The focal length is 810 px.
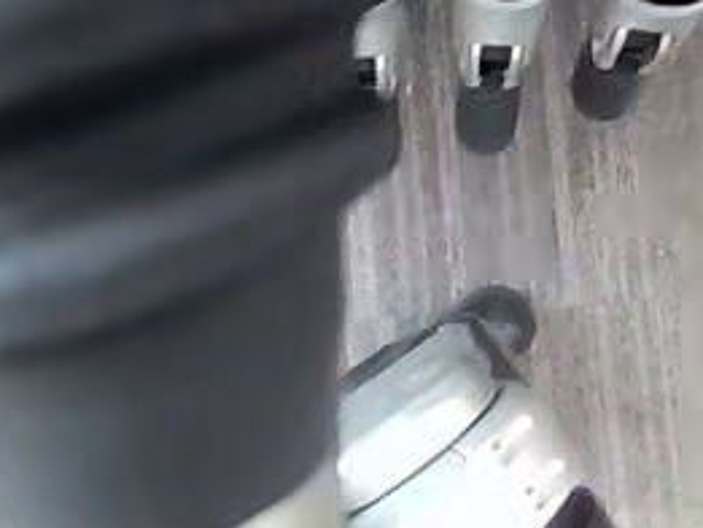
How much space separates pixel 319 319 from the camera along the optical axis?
62mm

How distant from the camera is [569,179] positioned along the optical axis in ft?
1.922

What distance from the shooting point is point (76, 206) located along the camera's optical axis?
48 mm

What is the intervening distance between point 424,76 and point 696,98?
197mm

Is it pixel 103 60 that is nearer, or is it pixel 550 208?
pixel 103 60

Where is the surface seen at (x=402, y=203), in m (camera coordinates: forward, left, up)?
(0.594, -0.038, 0.045)

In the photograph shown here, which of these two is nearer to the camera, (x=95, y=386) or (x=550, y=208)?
(x=95, y=386)

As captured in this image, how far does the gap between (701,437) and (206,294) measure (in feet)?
1.996

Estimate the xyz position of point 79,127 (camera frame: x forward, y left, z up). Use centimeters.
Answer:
(4.7, 1.6, 0.8)

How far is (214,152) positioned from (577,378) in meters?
0.575

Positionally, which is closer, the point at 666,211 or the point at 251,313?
the point at 251,313

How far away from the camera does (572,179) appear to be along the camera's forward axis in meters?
0.586

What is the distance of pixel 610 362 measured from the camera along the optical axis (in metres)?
0.590

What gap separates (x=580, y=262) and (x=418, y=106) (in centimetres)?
16.4

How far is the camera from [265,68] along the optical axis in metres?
0.052

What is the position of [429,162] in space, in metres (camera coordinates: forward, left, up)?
(0.591, -0.058, 0.074)

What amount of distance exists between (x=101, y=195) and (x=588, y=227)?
571 mm

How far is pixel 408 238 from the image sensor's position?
1.950 ft

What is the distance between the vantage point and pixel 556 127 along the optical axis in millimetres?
585

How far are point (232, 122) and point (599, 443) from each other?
1.935 feet

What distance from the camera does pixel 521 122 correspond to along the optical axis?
0.587 meters
